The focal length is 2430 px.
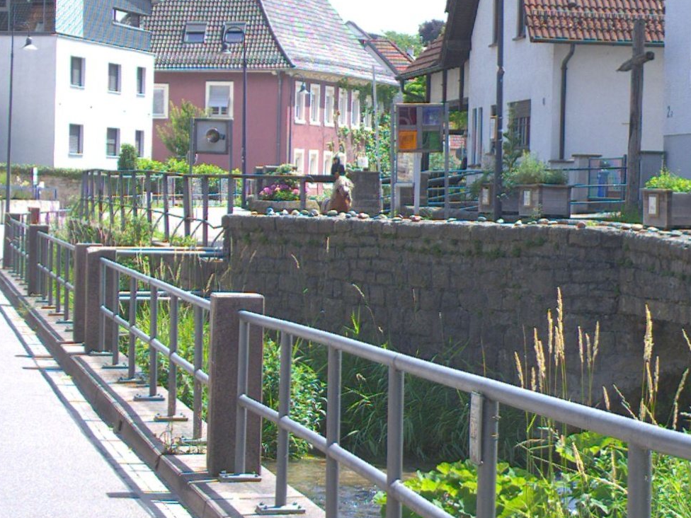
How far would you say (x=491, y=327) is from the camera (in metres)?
22.5

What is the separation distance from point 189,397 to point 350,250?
6.11 m

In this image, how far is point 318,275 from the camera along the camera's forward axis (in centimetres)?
2489

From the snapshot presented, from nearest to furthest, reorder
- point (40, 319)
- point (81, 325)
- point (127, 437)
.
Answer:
point (127, 437)
point (81, 325)
point (40, 319)

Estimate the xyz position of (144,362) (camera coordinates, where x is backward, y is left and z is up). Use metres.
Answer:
(-24.07, 2.00, -1.02)

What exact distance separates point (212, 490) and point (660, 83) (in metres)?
32.1

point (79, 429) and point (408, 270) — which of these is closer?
point (79, 429)

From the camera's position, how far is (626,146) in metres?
52.2

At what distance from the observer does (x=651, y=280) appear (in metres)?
20.9

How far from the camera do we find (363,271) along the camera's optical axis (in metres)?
24.1

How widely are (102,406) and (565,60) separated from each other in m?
33.1

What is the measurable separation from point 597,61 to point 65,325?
78.3 feet

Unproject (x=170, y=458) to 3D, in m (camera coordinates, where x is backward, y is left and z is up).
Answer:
(-16.82, 1.21, -1.38)

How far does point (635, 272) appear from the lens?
69.8ft

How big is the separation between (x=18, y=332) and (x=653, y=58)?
61.5 feet

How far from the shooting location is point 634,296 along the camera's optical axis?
21286 millimetres

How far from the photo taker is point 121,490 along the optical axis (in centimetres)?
1488

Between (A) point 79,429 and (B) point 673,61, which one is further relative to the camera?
(B) point 673,61

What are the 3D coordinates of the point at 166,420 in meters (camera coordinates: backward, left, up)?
(-18.51, 1.36, -1.23)

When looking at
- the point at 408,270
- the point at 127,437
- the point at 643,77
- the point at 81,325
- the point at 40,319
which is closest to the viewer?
the point at 127,437

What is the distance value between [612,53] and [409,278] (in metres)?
29.4

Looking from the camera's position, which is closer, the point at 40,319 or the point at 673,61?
the point at 40,319

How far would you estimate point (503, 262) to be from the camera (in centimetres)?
2238
